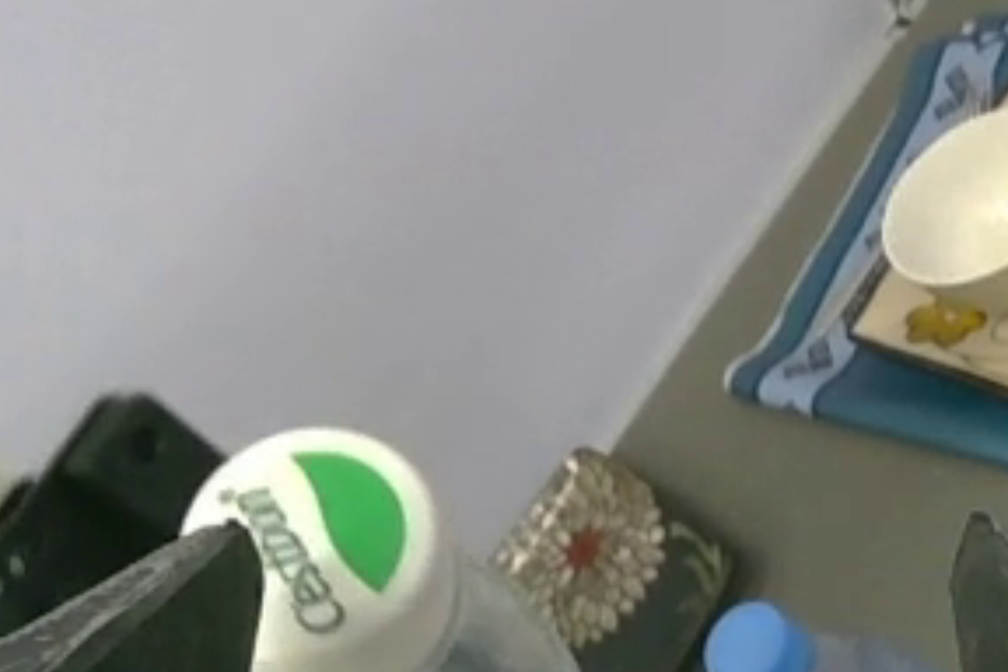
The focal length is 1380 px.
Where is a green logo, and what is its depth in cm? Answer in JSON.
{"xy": [365, 519], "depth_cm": 16.6}
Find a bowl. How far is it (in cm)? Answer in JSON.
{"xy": [995, 215], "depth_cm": 75.9}
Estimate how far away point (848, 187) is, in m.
0.918
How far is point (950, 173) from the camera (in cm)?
77.1
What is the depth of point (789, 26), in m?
1.004
